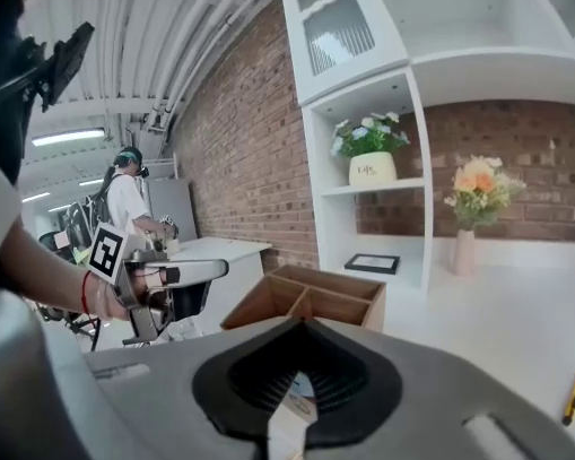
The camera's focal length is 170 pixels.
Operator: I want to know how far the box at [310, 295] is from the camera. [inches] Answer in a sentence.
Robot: The depth of the box at [310, 295] is 9.4 inches.
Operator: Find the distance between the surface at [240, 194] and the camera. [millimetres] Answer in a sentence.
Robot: The surface at [240, 194] is at a depth of 1320 millimetres.
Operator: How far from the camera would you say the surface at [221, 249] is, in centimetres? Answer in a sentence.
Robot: From the lens, the surface at [221, 249] is about 120.8 centimetres away.
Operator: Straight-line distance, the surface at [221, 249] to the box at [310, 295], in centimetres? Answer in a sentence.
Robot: The distance separating the surface at [221, 249] and the box at [310, 295] is roughly 109.6 centimetres.
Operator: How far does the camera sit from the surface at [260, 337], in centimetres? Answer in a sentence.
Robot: Relative to the camera, the surface at [260, 337] sits at a depth of 8.3 centimetres.
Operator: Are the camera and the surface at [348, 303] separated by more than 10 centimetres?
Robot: Yes.
